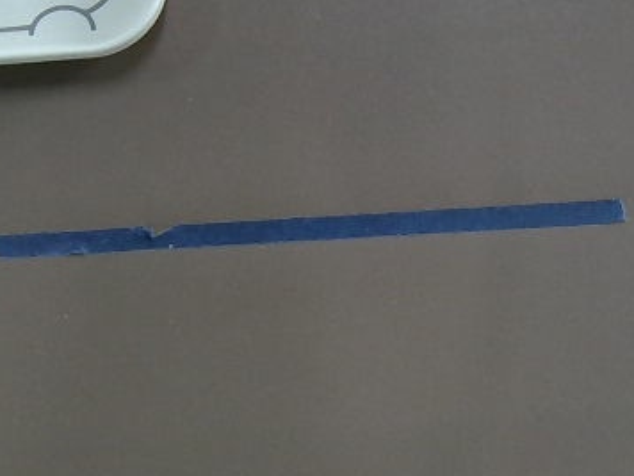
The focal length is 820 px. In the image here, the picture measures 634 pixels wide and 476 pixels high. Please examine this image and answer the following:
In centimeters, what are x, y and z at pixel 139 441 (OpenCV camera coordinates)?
(-7.2, 8.3, 34.2)

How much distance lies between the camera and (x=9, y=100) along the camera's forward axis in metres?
0.36

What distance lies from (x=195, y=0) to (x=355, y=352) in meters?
0.16

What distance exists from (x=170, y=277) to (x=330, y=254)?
0.07 metres

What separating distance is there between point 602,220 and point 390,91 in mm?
102

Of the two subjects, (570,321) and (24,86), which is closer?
(570,321)

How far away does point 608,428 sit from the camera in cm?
32.6

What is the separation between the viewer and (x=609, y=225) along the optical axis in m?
0.33

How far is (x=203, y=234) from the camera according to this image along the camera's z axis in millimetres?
346

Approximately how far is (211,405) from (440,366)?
9.5 cm

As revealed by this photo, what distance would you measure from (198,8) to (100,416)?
0.18 m

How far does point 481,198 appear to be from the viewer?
337 millimetres

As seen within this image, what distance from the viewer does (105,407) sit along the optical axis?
1.128ft

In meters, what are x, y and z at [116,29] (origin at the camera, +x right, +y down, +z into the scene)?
(-0.085, -0.088, 0.352)

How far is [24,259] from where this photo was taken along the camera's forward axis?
35.1cm

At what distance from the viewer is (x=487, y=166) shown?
33.8cm

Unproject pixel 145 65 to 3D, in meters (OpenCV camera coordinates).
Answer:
(-0.073, -0.074, 0.353)

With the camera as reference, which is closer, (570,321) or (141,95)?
(570,321)

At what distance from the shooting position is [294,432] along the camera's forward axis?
33.7cm

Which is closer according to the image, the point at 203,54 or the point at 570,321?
the point at 570,321

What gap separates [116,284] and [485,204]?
0.513ft
